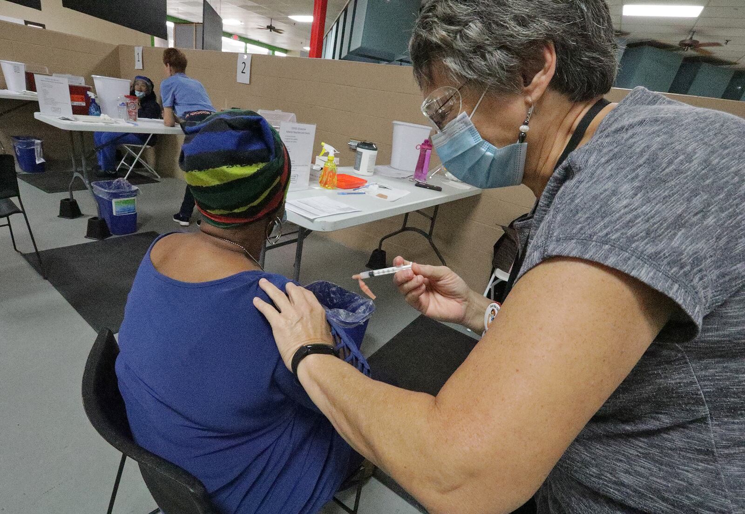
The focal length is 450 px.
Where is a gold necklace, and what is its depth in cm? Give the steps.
Pixel: (239, 246)
Edge pixels: (203, 230), (263, 267)
Apparent size = √((263 - 203)² + (267 - 230)²) = 70 px
True size ≈ 15.1 cm
Depth = focal length · true size / apparent size = 450 · 15.1 / 70 = 97.1 cm
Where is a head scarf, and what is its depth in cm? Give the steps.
Pixel: (235, 167)
Edge pixels: (213, 115), (256, 219)
Apparent size = √((256 - 213)² + (219 - 115)²) = 113 px
True size ≈ 21.1 cm
Depth = focal length · true size / apparent size = 450 · 21.1 / 113 = 84.0 cm
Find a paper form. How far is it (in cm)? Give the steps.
Pixel: (318, 207)
Edge pixels: (285, 206), (359, 209)
Apparent size = √((359 - 285)² + (209 - 206)²) = 74 px
True size ≈ 25.1 cm
Depth = focal length · true size / apparent size = 450 · 25.1 / 74 = 152.6 cm
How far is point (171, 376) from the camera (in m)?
0.75
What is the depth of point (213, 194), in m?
0.84
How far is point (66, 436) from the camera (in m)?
1.33
